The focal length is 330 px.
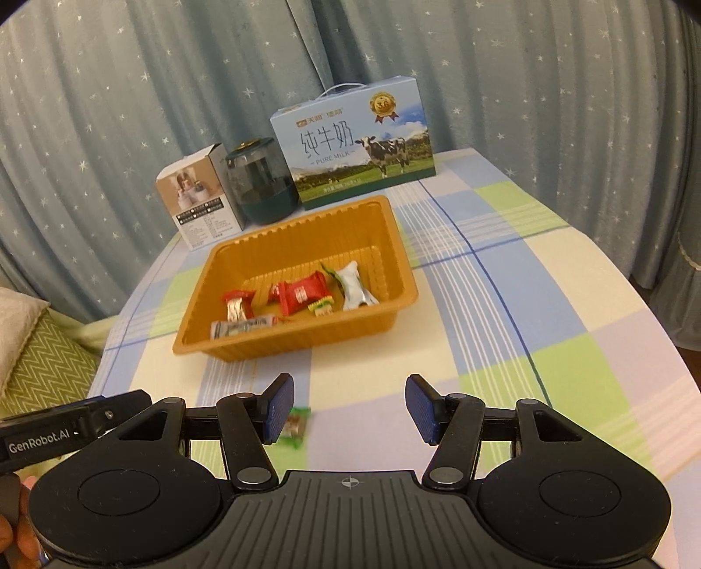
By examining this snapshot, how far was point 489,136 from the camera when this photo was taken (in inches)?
28.72

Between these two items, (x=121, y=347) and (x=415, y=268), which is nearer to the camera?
(x=415, y=268)

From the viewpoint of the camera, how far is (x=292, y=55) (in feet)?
1.786

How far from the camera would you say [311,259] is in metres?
0.476

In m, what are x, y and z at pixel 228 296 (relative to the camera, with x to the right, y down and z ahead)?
(-0.162, -0.008, 0.414)

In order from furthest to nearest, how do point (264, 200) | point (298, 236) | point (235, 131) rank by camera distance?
point (235, 131)
point (264, 200)
point (298, 236)

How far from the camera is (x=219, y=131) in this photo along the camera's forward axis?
2.319 ft

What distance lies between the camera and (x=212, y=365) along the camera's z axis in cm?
38.6

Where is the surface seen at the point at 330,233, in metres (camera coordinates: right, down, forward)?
(-0.029, -0.097, 0.456)

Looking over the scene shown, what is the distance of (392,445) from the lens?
10.14 inches

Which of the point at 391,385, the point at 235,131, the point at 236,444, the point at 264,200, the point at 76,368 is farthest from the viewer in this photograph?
the point at 76,368

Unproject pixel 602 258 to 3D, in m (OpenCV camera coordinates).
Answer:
(0.324, -0.057, 0.327)

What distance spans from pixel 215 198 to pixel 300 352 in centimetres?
41.5

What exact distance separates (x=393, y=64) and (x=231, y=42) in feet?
1.346

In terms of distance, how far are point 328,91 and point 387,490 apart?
2.157 ft

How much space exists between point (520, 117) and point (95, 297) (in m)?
1.549

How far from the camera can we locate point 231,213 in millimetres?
624

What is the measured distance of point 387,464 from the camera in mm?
246

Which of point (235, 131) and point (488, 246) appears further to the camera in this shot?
point (235, 131)

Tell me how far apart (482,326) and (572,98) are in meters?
0.892

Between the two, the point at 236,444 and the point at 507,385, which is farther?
the point at 507,385

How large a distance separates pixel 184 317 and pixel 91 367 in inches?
36.36

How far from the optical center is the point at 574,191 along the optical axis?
893mm
